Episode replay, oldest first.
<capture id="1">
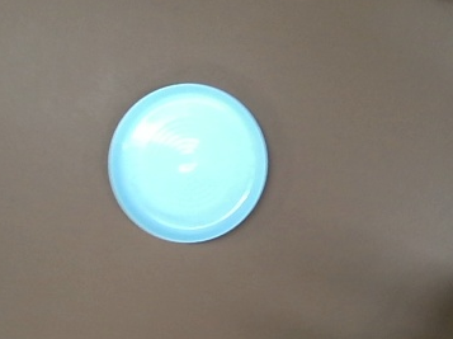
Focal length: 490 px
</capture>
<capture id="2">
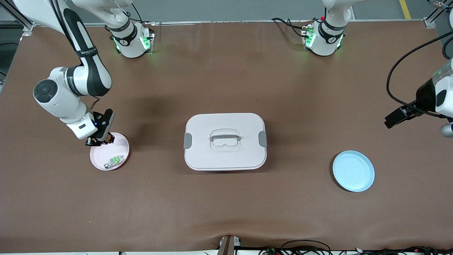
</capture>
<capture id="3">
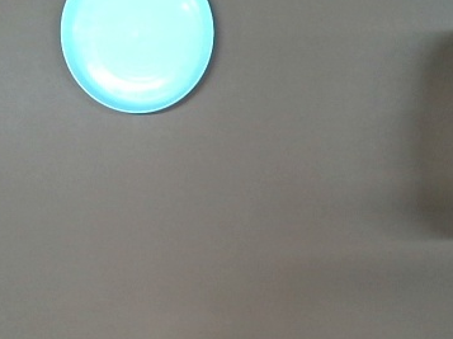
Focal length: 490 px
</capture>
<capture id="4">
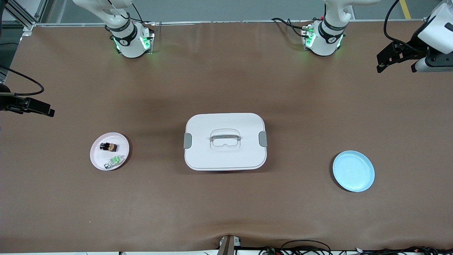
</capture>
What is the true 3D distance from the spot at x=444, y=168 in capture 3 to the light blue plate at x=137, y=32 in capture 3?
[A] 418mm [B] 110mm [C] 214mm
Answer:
A
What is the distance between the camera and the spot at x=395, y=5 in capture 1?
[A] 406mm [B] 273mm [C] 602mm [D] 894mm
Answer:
C
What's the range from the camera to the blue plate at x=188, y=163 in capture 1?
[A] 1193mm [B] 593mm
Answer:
B
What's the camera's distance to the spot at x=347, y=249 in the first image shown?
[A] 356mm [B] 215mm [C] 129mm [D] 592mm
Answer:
D
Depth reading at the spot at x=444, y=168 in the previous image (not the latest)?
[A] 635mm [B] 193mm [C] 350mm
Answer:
A
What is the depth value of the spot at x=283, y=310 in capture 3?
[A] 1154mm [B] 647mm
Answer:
B
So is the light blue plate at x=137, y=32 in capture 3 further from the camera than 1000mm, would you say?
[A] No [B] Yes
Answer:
A
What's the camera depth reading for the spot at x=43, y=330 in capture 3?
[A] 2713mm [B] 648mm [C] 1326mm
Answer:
B
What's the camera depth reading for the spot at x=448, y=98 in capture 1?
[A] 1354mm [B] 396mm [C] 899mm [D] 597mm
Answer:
D
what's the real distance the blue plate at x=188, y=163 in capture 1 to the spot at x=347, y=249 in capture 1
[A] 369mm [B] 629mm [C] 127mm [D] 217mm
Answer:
D
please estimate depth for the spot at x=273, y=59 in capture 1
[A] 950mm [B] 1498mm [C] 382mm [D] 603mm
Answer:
D
